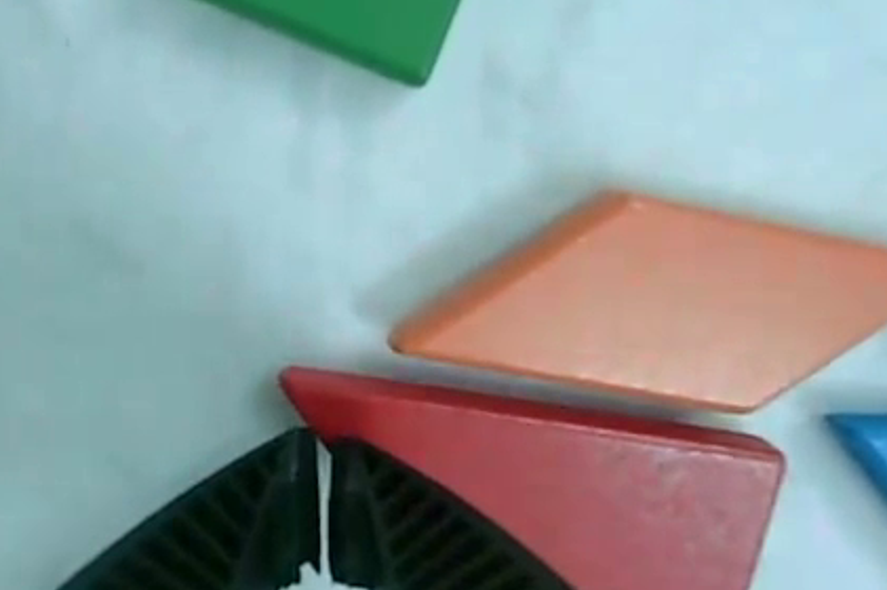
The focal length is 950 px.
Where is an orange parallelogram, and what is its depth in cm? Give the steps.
Pixel: (677, 296)
Edges: (659, 401), (695, 204)
Span in pixels = sqrt((695 - 659)**2 + (401 - 204)**2) = 200 px
Physical span ~ 2.9 cm
Depth = focal length * physical span / span in pixels = 950 * 2.9 / 200 = 13.8 cm
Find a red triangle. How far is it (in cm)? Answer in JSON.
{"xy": [590, 519], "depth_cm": 14.3}
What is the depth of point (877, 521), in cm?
15.5
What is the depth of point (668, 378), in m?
0.140
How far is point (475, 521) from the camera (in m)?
0.112
